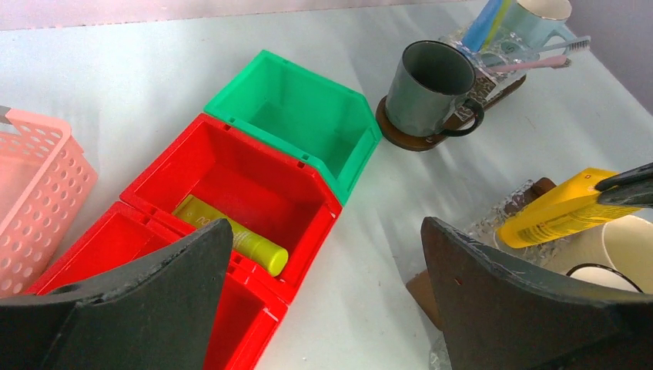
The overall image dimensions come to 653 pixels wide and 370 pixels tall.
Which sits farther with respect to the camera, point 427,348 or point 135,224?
point 427,348

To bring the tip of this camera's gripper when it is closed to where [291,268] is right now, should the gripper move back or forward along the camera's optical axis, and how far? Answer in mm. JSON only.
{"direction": "forward", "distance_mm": 172}

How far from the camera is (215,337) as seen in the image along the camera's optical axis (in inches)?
12.51

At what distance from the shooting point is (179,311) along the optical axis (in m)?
0.098

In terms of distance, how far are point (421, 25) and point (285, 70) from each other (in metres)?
0.347

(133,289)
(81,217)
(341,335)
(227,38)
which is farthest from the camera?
(227,38)

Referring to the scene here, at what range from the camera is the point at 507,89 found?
0.530 metres

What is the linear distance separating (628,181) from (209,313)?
9.75 inches

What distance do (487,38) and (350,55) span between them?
21.5 centimetres

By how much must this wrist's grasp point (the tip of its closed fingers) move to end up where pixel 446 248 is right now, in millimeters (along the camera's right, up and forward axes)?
(44, -3, -31)

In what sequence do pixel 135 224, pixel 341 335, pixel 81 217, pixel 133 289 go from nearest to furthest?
pixel 133 289 → pixel 135 224 → pixel 341 335 → pixel 81 217

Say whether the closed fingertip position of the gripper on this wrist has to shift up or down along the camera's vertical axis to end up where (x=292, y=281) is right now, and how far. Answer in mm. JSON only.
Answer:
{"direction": "down", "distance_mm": 73}

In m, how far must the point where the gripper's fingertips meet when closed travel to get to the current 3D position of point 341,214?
0.257

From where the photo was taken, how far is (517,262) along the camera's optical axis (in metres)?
0.093

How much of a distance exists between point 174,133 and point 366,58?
326mm

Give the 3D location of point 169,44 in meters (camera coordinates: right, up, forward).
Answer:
(-0.250, 0.221, 0.516)

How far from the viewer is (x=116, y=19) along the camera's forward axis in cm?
51.6

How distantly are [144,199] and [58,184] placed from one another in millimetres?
92

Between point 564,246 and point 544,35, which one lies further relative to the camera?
point 544,35

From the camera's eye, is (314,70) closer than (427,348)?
No

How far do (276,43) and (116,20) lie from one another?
0.251 meters

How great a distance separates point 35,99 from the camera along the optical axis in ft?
1.424

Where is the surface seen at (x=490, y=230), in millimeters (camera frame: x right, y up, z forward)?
(196, -54, 401)

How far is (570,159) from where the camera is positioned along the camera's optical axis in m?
0.499

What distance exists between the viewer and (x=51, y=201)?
31.7 cm

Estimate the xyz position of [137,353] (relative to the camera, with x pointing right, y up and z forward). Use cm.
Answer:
(-4.5, -3.9, 7.7)

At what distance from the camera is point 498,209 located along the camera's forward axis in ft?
1.324
